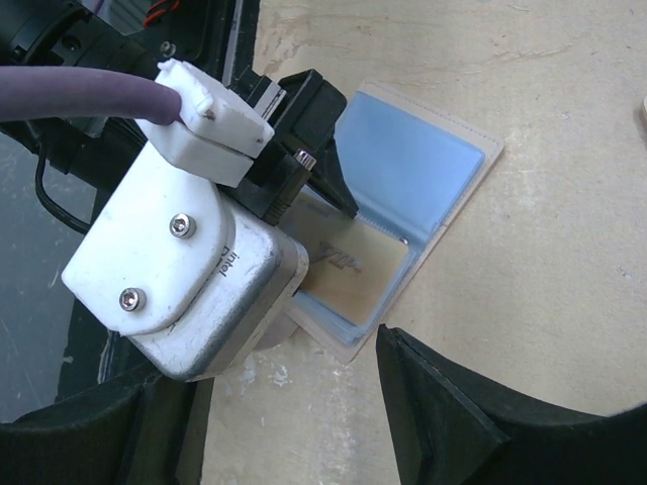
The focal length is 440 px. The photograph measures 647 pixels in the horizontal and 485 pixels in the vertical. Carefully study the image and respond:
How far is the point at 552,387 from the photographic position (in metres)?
0.22

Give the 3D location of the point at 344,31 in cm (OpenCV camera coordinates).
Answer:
(1.5, -15.4, 32.2)

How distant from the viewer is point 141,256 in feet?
0.31

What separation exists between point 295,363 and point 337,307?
0.04 meters

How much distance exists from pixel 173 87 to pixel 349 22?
0.27 m

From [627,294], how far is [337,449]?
0.17m

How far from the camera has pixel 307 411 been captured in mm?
268

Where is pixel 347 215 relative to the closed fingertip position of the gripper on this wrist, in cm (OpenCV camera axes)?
(2.3, -5.3, 11.5)

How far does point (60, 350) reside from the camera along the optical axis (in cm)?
35.4

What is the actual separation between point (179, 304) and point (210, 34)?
34.3cm

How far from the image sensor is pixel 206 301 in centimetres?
9.2

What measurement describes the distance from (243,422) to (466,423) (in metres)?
0.24

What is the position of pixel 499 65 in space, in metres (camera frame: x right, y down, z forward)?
(0.106, -0.107, 0.270)

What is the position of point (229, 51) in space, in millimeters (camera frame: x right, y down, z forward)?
(-79, -160, 364)

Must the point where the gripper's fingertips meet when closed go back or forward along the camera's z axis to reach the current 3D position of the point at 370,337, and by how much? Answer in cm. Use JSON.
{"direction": "forward", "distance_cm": 11.9}

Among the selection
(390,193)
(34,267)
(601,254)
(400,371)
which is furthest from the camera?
(34,267)

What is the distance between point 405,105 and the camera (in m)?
0.28

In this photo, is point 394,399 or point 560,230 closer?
point 394,399

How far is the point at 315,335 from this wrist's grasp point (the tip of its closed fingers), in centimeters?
13.2

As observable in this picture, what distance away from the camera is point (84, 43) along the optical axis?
15.1 centimetres

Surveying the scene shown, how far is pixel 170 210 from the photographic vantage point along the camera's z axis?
9.5 cm

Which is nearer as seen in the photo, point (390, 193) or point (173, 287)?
point (173, 287)

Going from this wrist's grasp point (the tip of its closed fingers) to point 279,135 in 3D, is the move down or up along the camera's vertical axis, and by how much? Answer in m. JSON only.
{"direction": "up", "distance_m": 0.075}

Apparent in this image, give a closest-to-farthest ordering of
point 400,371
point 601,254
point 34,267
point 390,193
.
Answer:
point 400,371 < point 601,254 < point 390,193 < point 34,267

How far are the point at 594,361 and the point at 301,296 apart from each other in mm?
163

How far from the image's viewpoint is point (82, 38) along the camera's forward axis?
151 millimetres

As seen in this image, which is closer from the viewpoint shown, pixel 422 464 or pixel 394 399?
pixel 422 464
